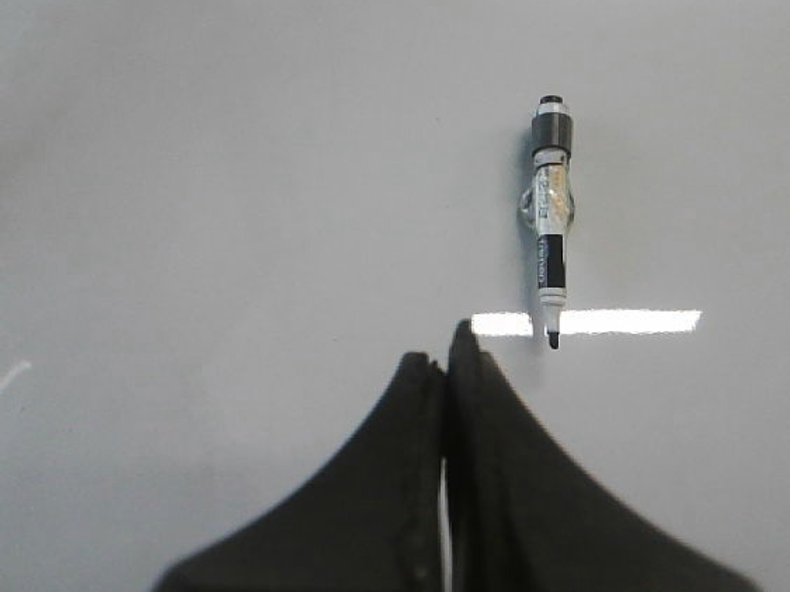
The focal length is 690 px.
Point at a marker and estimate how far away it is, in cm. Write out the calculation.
Pixel: (547, 204)
Edge pixels: (547, 96), (547, 335)
Size in the image = 335 − 96 = 239 px
Physical size ≈ 13.1 cm
Depth = focal length × physical size / size in the image = 690 × 13.1 / 239 = 37.8 cm
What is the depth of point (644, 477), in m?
0.363
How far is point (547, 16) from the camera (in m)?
0.409
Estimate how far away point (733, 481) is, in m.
0.363
